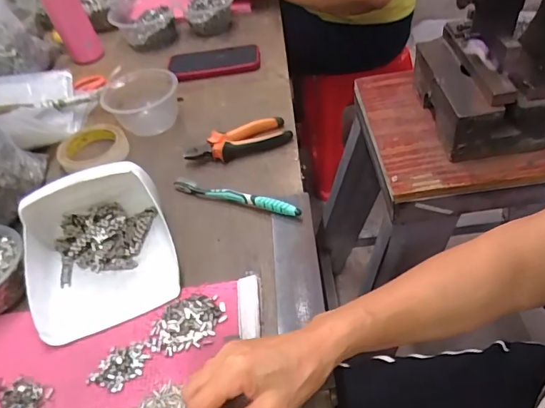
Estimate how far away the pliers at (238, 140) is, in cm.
63.4
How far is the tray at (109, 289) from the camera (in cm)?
48.6
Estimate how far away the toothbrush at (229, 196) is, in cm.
56.2
